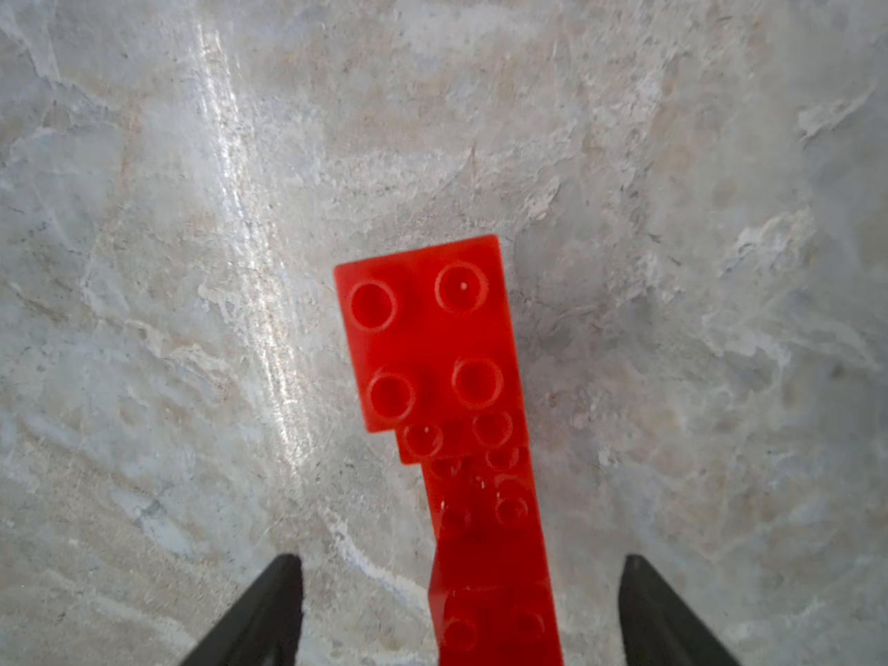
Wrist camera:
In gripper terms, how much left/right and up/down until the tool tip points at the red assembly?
Left 0.009 m, up 0.050 m

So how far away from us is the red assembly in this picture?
0.084 m

